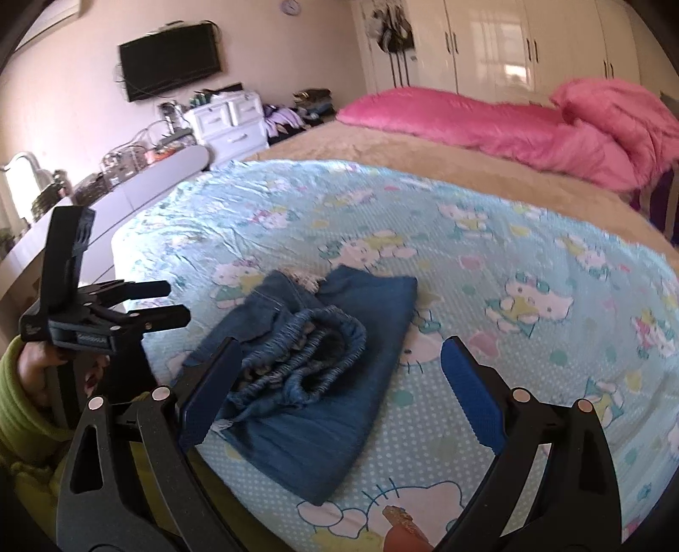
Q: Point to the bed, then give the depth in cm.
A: (382, 145), 83.1 cm
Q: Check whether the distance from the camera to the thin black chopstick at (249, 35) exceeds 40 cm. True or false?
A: I'd need a view that shows the thin black chopstick, and this one doesn't.
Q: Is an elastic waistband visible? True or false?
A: true
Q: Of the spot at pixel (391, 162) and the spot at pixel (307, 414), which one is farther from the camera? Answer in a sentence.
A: Seen from the camera, of the spot at pixel (307, 414) and the spot at pixel (391, 162) the further one is the spot at pixel (391, 162).
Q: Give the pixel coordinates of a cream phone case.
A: I don't see any cream phone case in this image.
